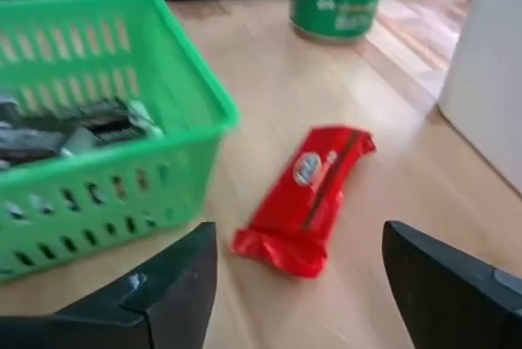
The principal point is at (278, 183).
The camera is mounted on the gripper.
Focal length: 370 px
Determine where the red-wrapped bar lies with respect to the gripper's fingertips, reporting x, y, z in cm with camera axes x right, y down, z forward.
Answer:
[0.3, -1.0, 4.0]
